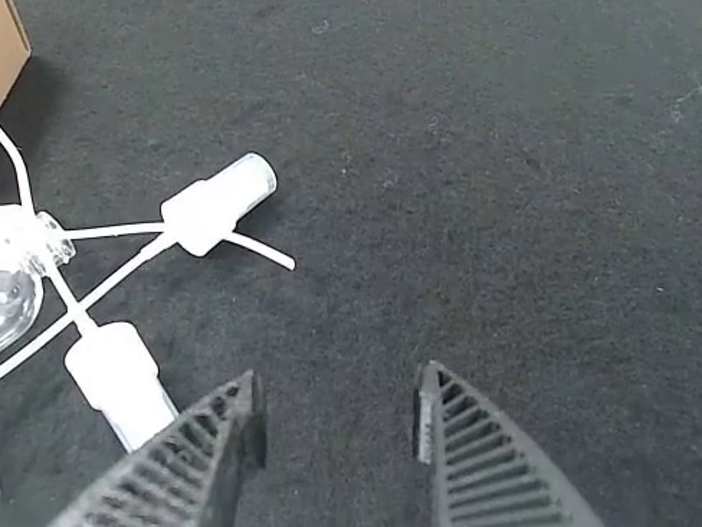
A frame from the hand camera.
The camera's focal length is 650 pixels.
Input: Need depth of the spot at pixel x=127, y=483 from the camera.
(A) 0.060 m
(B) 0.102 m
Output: (B) 0.102 m
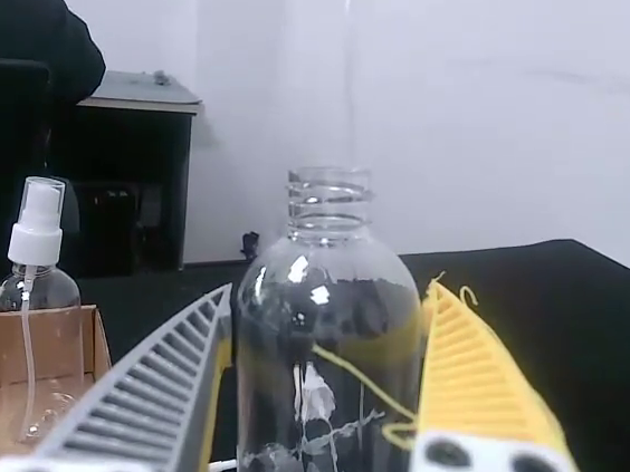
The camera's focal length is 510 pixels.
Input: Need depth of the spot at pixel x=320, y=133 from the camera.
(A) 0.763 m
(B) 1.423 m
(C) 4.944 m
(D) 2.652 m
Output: (B) 1.423 m
